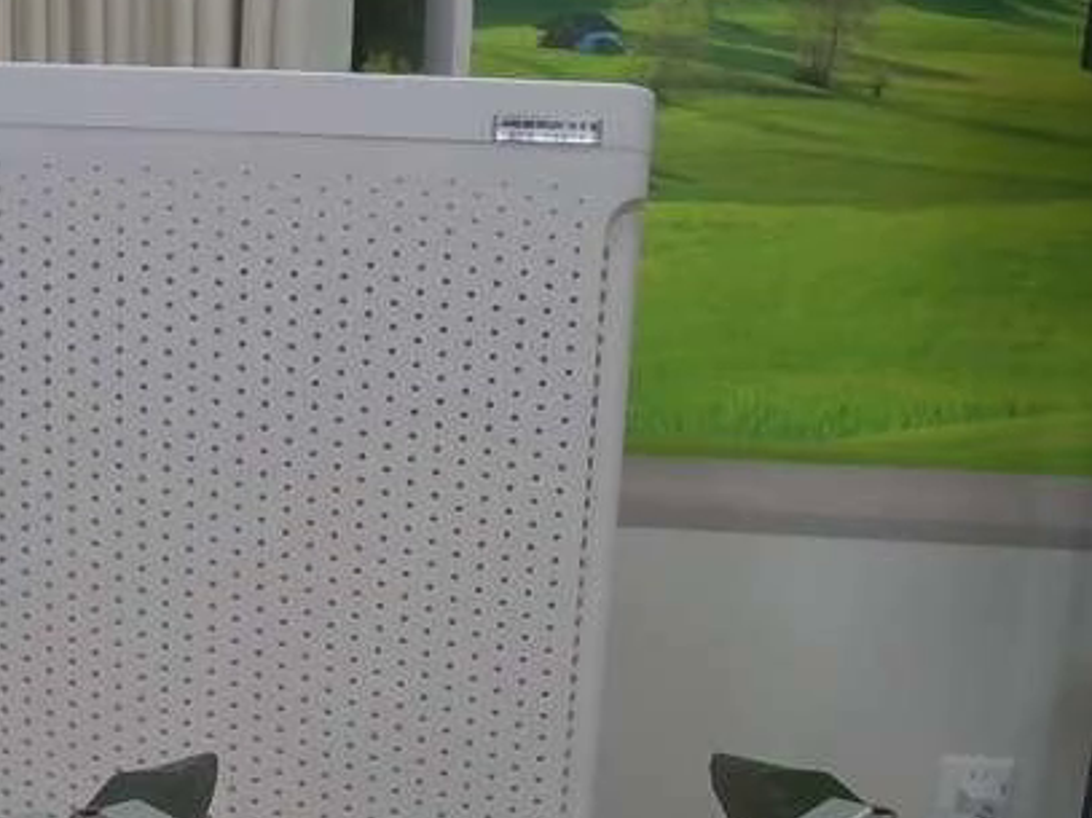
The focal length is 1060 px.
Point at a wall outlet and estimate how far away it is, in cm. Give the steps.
Position in the image: (977, 784)
Endpoints: (940, 788), (1012, 788)
Apparent size = 1012 − 940 = 72 px
Actual size ≈ 8.6 cm
Depth = focal length × actual size ÷ apparent size = 1060 × 8.6 ÷ 72 = 126.6 cm
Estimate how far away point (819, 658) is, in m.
1.258
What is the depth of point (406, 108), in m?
0.684
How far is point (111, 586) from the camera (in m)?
0.753
